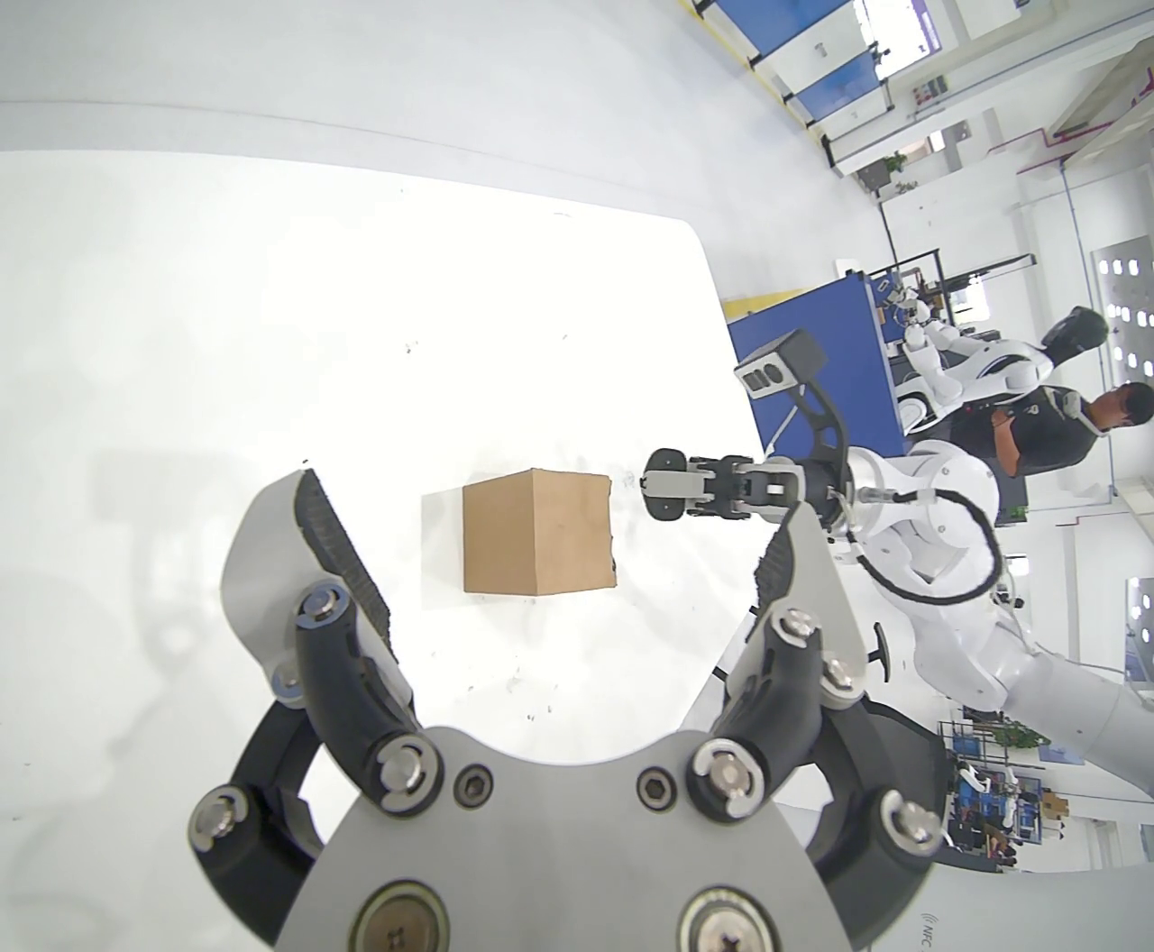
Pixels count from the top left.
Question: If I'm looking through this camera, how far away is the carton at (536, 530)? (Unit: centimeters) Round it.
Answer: Approx. 28 cm

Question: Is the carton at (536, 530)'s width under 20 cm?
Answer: Yes

